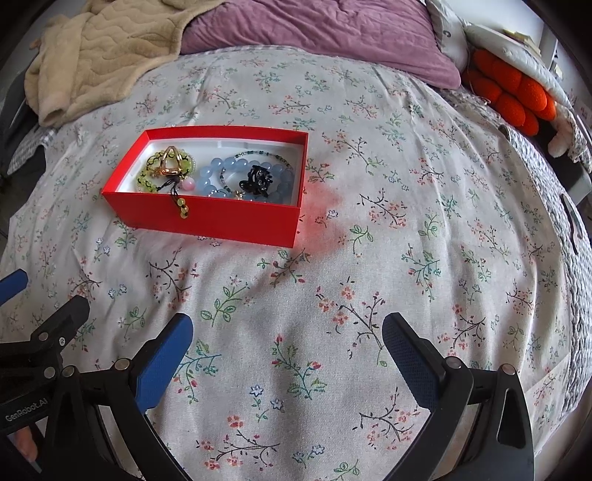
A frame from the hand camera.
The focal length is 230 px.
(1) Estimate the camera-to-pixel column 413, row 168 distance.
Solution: approximately 10.4 inches
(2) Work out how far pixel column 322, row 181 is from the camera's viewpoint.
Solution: approximately 9.6 inches
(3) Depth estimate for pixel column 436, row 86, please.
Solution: approximately 18.0 inches
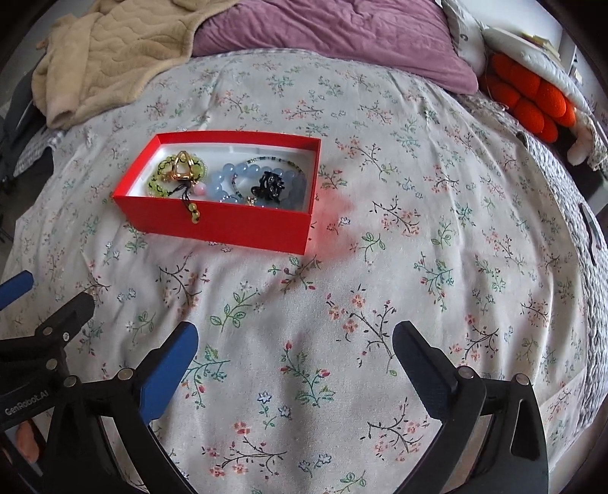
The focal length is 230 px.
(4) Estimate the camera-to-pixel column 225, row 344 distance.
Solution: approximately 6.9 inches
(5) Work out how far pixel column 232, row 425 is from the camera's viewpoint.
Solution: approximately 5.5 inches
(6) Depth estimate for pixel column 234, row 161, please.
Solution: approximately 8.4 inches
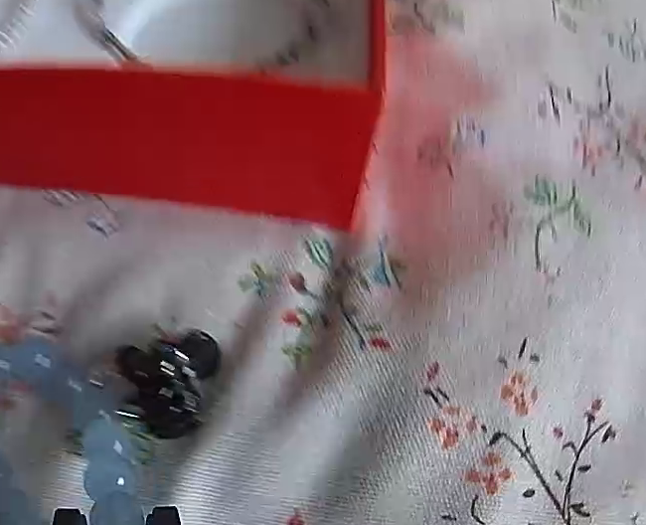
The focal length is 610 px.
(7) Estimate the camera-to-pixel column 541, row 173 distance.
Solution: approximately 7.4 inches
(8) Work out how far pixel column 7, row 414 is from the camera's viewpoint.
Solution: approximately 5.7 inches
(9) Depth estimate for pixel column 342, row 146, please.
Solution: approximately 5.6 inches
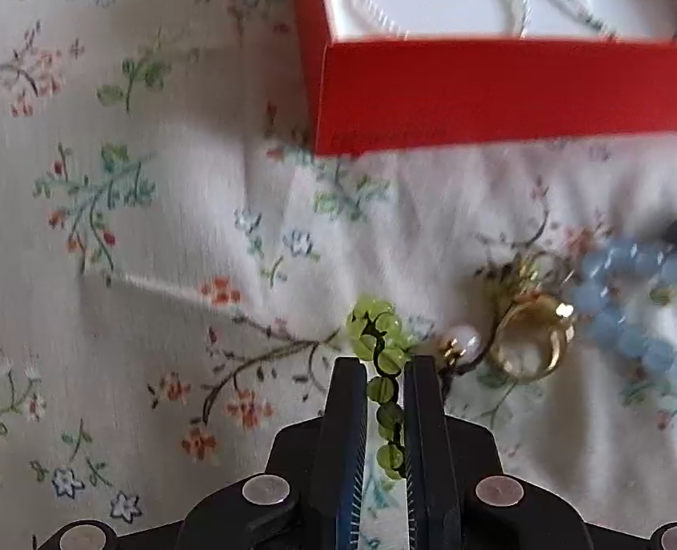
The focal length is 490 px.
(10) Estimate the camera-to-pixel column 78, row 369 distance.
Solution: approximately 6.2 inches
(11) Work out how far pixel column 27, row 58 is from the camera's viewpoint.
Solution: approximately 7.6 inches
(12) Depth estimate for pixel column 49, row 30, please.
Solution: approximately 7.8 inches
